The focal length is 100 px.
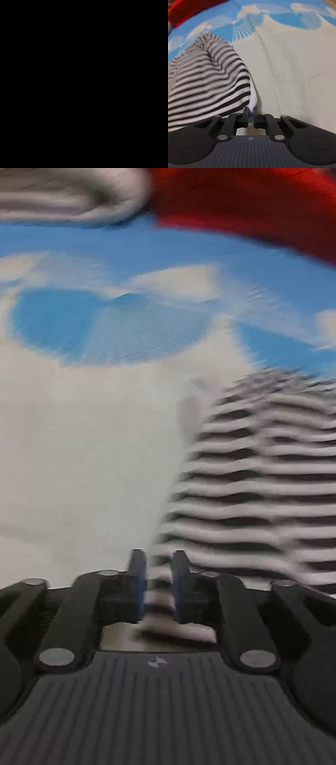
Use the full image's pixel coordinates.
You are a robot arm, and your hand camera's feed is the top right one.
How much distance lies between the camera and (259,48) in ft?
0.880

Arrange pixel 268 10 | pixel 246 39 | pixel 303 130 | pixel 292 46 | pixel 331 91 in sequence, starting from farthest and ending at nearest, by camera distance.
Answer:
1. pixel 268 10
2. pixel 246 39
3. pixel 292 46
4. pixel 331 91
5. pixel 303 130

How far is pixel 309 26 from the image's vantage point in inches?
11.44

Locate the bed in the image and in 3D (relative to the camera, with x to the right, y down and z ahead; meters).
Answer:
[297, 67], at (0.114, -0.043, 0.224)

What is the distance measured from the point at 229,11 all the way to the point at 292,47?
0.455 meters

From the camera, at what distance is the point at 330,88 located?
187 mm

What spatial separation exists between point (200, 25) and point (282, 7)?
481 millimetres

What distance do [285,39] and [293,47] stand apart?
0.044 meters

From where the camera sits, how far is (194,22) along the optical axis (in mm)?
489

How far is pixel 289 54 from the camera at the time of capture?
0.244 m

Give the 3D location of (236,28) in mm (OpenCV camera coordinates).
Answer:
(-62, -224, 340)

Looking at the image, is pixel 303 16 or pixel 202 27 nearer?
pixel 303 16

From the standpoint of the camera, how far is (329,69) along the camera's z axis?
0.678 feet

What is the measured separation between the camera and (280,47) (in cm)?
25.8

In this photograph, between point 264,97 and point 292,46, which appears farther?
point 292,46

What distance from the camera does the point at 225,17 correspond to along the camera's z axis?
1.352ft

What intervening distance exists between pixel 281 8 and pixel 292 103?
1.598 feet

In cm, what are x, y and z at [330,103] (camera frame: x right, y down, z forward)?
(18.9, 4.6, 17.3)
